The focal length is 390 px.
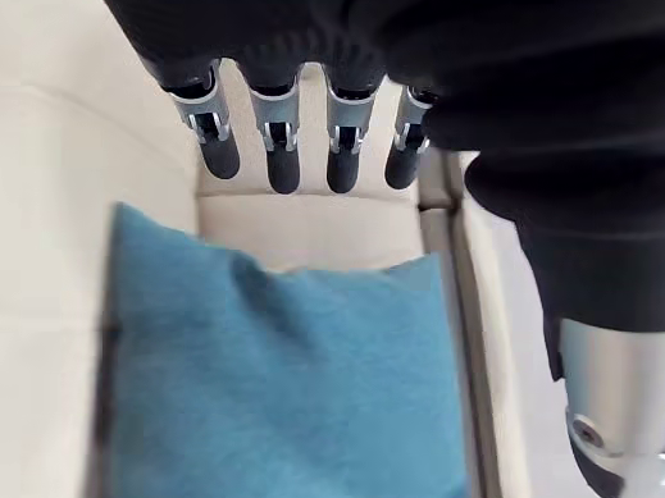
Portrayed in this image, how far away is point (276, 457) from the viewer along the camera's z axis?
0.32 metres

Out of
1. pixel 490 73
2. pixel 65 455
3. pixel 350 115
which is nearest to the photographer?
pixel 490 73

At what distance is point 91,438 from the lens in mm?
319

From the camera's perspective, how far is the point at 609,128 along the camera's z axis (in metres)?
0.06

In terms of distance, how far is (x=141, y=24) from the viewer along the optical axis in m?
0.09

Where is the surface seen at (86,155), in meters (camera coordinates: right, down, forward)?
(-0.209, -0.080, 0.345)

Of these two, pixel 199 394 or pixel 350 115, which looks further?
pixel 199 394

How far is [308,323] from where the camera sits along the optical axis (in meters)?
0.35

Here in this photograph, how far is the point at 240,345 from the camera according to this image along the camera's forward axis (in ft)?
1.10

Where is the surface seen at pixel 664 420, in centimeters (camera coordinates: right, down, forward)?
(7.9, 4.1, 8.7)

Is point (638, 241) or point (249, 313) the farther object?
point (249, 313)

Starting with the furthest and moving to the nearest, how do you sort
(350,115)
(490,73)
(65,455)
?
(65,455)
(350,115)
(490,73)

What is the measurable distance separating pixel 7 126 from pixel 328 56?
1.005 ft

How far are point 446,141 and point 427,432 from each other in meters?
0.33

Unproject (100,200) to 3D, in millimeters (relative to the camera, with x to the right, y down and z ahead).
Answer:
(-200, -43, 351)

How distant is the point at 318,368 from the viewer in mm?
339

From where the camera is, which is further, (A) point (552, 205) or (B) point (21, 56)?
(B) point (21, 56)

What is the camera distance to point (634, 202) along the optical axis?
0.204 ft

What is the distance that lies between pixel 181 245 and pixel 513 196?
33.0 cm

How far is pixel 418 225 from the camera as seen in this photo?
56.6 centimetres

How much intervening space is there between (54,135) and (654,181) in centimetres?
38.5

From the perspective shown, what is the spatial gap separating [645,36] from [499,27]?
0.77 inches

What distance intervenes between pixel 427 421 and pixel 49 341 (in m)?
0.31
